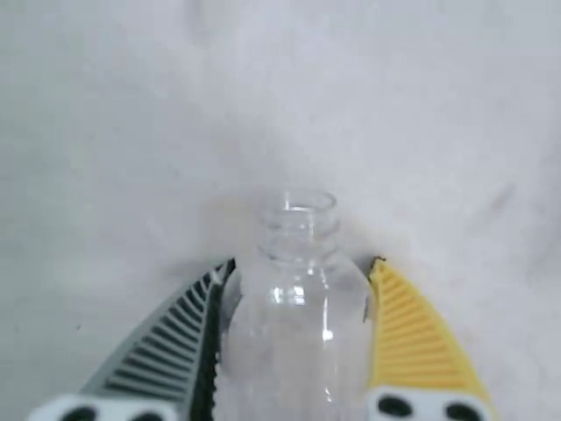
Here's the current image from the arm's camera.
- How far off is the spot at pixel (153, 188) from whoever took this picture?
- The camera is 13.3 cm from the spot at pixel (153, 188).
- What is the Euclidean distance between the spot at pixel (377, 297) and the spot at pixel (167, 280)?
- That's roughly 7.7 cm.
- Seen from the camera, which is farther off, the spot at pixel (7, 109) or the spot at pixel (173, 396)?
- The spot at pixel (7, 109).
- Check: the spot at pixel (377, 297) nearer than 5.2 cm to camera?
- nope
